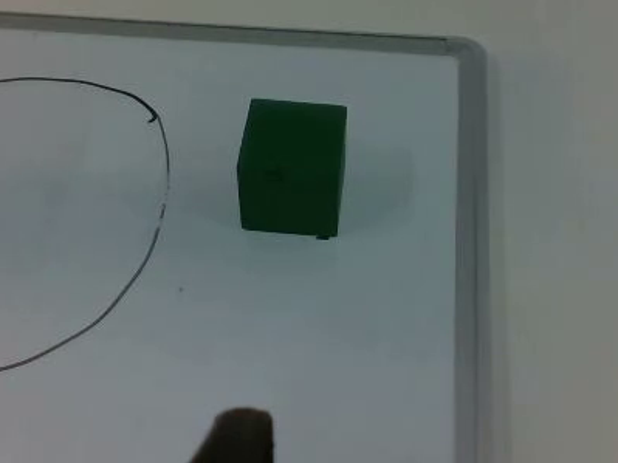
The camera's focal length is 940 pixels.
- Which is the more faraway one, the surface at <130, 185> or the surface at <316, 11>?
(1) the surface at <130, 185>
(2) the surface at <316, 11>
- (2) the surface at <316, 11>
- Looking at this photo, what's the depth of the surface at <545, 301>?
(1) 200.2 centimeters
(2) 95.9 centimeters
(3) 22.0 centimeters
(4) 46.0 centimeters
- (4) 46.0 centimeters
- Judging from the image, how far is the surface at <130, 185> from the surface at <545, 301>?
(1) 13.9 centimeters
(2) 22.6 centimeters
- (2) 22.6 centimeters
- which is nearer, the surface at <181, 169> or the surface at <20, 429>
(1) the surface at <181, 169>
(2) the surface at <20, 429>
- (2) the surface at <20, 429>
- Camera distance of the surface at <446, 262>?
(1) 10.6 centimeters
(2) 28.7 centimeters
(3) 47.4 centimeters
(4) 17.4 centimeters
- (3) 47.4 centimeters
- Say whether the surface at <273, 140> is located less than 100 centimeters from the camera that shot this.
(1) No
(2) Yes
- (2) Yes
